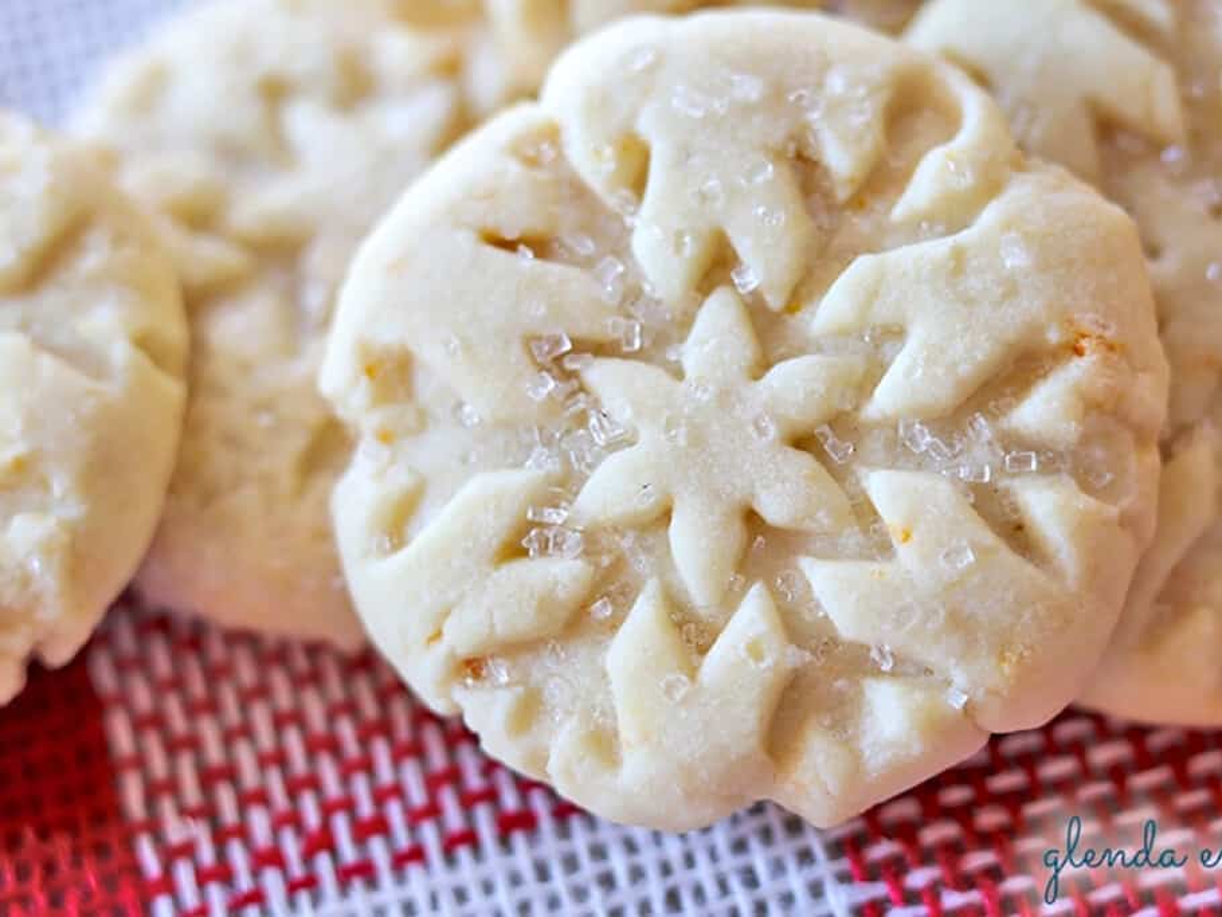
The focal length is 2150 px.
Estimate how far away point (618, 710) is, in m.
0.159
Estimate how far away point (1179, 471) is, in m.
0.168
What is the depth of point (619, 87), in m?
0.170
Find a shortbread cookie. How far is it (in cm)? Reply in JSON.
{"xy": [748, 424], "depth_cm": 16.0}
